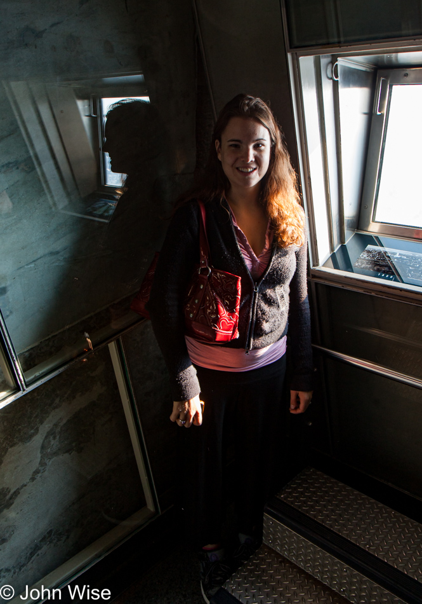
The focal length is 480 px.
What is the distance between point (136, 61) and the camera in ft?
6.12

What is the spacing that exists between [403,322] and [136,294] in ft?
3.86

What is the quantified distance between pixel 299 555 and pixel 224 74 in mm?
2156

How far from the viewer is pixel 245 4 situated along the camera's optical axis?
1878 mm

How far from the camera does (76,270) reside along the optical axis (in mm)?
1793

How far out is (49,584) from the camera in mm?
2088

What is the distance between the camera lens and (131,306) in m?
2.03

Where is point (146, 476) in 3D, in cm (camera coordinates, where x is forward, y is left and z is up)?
(240, 32, -88)

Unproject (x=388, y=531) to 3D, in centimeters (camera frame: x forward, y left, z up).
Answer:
(214, -79, -103)

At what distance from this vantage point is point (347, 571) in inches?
79.0

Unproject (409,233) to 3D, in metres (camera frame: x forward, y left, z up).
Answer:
(2.28, -0.95, 0.33)

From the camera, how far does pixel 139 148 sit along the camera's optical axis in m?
1.92

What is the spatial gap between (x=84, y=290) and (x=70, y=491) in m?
0.91

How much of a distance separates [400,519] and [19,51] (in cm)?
242

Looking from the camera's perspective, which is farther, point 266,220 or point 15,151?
point 266,220

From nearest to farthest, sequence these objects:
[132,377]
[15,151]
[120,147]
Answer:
[15,151], [120,147], [132,377]

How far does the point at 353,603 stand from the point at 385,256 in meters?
1.48

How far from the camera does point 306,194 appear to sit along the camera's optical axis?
82.0 inches

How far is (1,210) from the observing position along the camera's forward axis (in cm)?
151

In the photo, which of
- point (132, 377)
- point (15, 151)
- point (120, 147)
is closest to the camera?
point (15, 151)

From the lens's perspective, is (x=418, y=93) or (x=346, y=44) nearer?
(x=346, y=44)

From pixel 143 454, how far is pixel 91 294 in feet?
3.02
